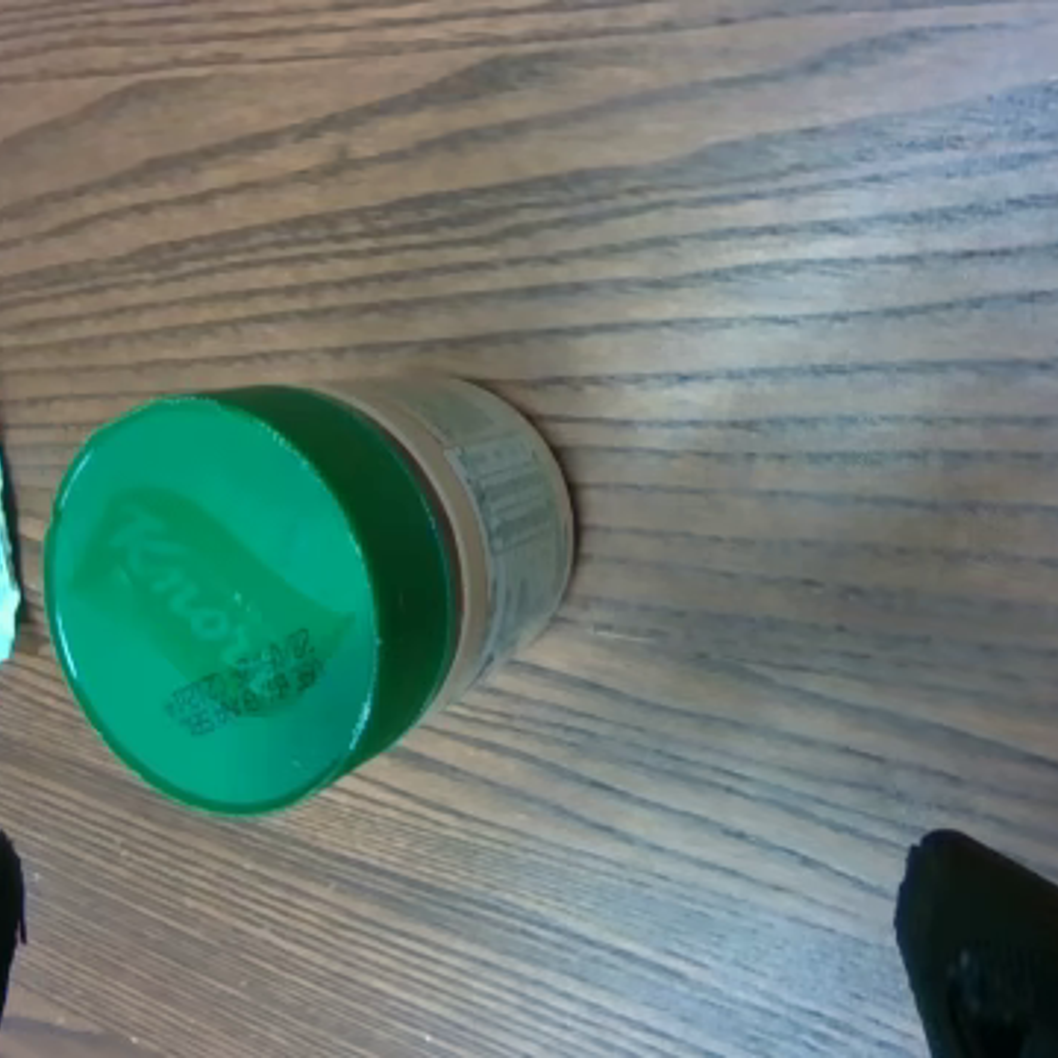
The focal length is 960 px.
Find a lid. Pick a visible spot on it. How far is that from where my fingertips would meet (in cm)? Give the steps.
Where the fingertips would meet: at (462, 875), depth ≈ 9.5 cm
Lid: at (254, 621), depth ≈ 13.9 cm
Ahead = object depth - fingertip depth = 13.9 - 9.5 = 4.4 cm
Right of the fingertips ≈ -3.0 cm
Down from the fingertips ≈ -2.1 cm
Total distance = sqrt(ahead^2 + right^2 + down^2) = sqrt(4.4^2 + (-3.0)^2 + (-2.1)^2) = 5.7 cm
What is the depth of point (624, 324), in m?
0.192
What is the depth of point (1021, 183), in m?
0.159
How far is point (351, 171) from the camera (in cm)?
21.5
